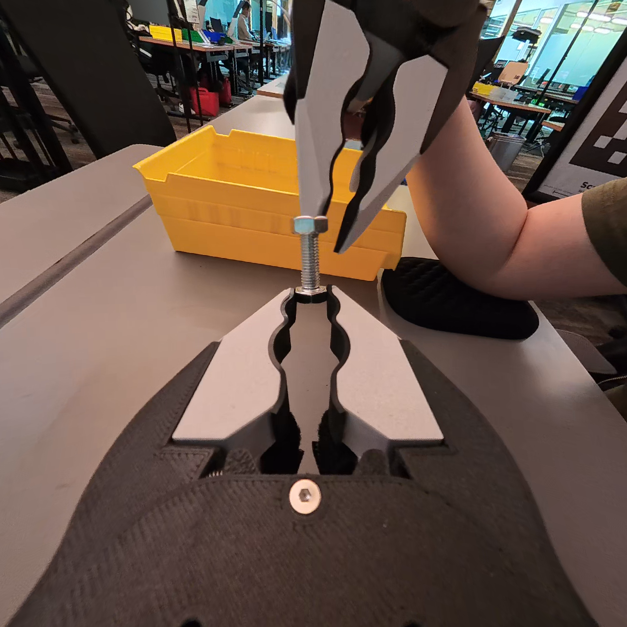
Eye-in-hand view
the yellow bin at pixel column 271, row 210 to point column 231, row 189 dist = 4.4 cm.
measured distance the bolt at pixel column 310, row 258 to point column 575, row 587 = 25.2 cm.
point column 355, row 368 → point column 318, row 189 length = 9.1 cm.
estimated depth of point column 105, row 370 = 21.7 cm.
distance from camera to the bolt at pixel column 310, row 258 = 12.9 cm.
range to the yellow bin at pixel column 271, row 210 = 28.0 cm.
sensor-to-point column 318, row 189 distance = 12.8 cm.
